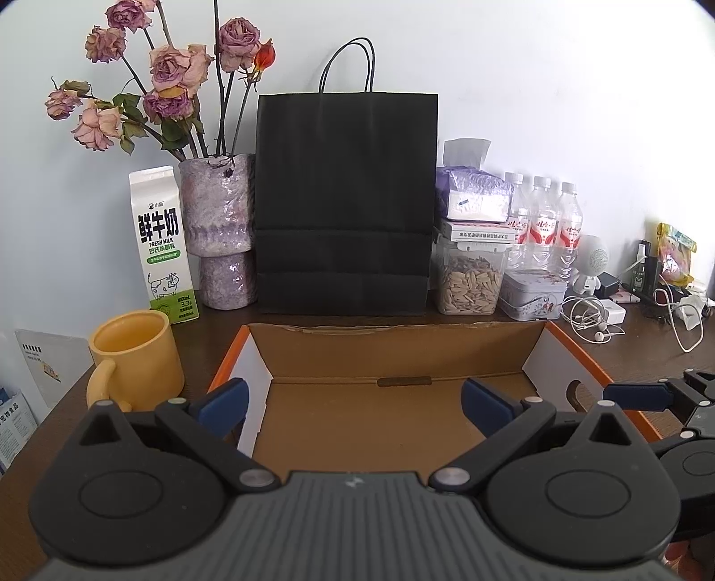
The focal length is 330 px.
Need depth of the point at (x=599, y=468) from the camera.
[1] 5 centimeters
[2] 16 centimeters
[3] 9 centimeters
1
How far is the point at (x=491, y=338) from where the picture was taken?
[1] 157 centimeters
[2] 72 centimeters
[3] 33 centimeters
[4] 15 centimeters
3
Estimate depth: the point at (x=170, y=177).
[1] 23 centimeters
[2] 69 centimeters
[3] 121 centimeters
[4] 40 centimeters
4
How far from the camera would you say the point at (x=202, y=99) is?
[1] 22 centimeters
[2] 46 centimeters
2
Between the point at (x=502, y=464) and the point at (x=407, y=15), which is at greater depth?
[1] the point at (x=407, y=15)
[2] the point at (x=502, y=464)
1
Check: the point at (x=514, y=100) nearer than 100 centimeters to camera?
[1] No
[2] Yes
2
